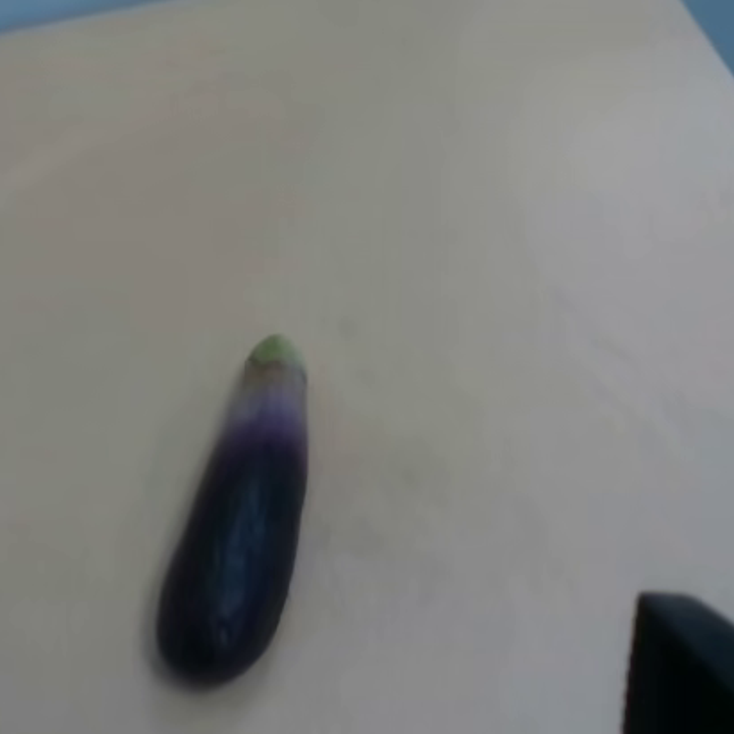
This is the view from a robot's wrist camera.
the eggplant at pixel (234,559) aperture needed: 40mm
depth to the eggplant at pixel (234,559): 389mm
